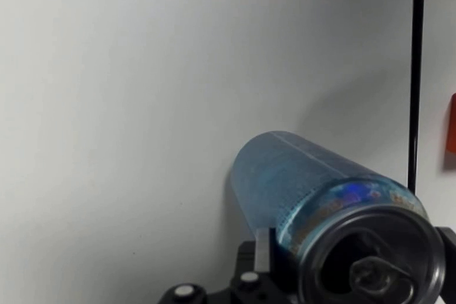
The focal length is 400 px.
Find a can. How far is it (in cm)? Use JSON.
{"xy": [360, 242], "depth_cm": 14.8}
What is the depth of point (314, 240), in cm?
13.9
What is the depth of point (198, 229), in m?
0.325
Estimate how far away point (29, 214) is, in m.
0.292
